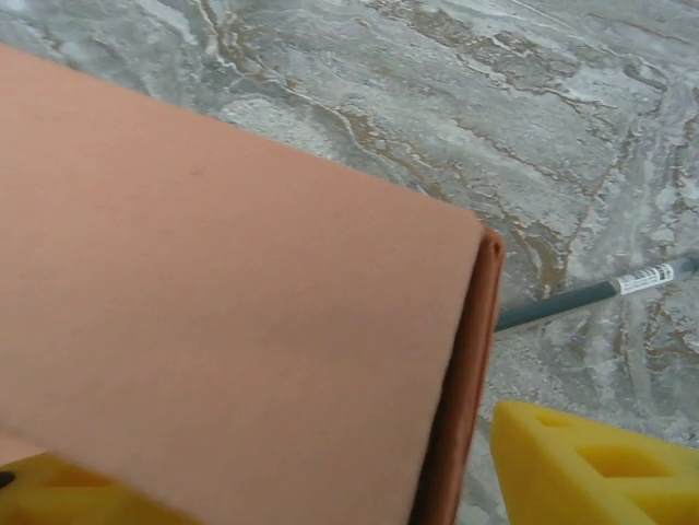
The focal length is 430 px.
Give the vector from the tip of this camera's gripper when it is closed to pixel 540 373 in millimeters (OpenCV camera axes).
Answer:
(68, 5, 61)

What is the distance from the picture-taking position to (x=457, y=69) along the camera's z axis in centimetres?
22.5

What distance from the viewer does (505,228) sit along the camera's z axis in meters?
0.182

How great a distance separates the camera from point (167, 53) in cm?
20.9

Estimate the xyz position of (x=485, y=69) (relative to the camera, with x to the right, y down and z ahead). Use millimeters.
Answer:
(72, -104, 227)

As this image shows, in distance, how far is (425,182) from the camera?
7.43 inches

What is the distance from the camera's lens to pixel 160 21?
219 mm

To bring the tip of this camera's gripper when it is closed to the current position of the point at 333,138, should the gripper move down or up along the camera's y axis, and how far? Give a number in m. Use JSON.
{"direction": "up", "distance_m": 0.092}

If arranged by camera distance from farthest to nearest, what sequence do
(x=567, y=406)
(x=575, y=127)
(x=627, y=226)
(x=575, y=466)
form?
(x=575, y=127) > (x=627, y=226) > (x=567, y=406) > (x=575, y=466)

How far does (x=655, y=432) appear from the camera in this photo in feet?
0.488

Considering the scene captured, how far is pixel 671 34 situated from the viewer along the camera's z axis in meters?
0.259

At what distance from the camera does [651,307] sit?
17.1cm

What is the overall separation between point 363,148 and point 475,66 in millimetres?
88

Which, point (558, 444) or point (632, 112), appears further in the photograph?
point (632, 112)

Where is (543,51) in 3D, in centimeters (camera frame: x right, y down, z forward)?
(10.9, -12.0, 24.0)

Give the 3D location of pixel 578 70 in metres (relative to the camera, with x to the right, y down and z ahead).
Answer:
(0.127, -0.107, 0.235)

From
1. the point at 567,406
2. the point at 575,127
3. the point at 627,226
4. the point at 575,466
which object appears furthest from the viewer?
the point at 575,127

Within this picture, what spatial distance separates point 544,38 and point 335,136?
0.148 meters

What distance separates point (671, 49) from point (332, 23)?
0.664ft

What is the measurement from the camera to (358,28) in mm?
232

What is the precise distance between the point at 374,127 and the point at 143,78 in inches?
4.38

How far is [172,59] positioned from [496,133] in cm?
16.3

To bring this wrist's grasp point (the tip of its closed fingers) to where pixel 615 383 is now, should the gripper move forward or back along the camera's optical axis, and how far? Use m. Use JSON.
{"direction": "forward", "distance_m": 0.062}

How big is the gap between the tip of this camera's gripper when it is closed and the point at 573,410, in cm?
9.7

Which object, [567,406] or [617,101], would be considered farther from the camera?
[617,101]

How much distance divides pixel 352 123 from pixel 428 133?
0.120 feet
